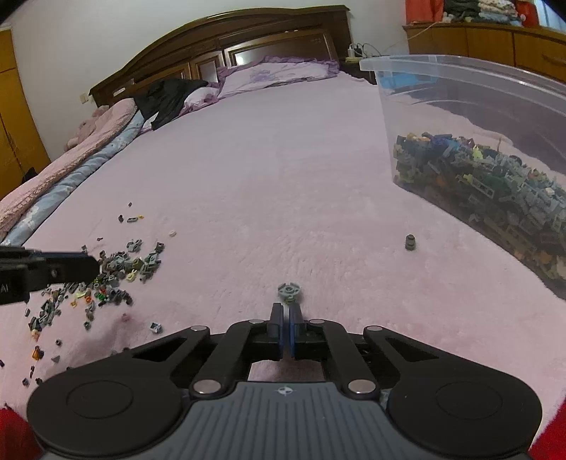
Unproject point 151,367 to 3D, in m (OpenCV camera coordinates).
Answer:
(-0.037, 0.033, 0.060)

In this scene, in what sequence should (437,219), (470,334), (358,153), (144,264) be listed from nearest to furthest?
1. (470,334)
2. (437,219)
3. (144,264)
4. (358,153)

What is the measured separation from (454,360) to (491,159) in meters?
0.165

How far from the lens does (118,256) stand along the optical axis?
0.265 m

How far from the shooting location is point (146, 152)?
0.718 m

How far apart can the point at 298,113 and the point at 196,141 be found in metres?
0.268

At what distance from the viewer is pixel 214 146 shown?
1.706 ft

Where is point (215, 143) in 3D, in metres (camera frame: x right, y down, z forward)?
(-0.156, -0.229, 0.537)

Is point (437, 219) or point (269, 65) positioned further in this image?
point (269, 65)

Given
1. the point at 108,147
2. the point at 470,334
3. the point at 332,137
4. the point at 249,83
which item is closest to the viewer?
the point at 470,334

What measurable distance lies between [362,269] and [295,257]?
5.4 cm

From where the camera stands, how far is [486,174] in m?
0.155

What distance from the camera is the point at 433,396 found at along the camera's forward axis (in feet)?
0.155

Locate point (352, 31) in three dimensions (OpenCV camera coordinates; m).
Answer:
(0.494, -1.607, 1.429)

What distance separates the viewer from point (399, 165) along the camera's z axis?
251 mm

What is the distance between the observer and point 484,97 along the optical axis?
11.6 centimetres

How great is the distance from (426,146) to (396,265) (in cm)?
11.7

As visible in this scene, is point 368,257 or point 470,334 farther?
point 368,257

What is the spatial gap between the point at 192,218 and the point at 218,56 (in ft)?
5.998

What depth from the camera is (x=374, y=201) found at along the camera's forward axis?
249mm

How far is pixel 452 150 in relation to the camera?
0.177 metres

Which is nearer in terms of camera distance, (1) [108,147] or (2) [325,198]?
(2) [325,198]

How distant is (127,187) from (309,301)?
490 millimetres
